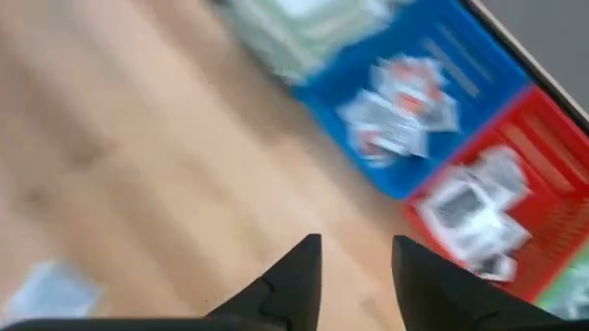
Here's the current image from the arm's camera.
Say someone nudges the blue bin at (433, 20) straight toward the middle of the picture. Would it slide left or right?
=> Left
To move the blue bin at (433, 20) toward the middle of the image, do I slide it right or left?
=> Left
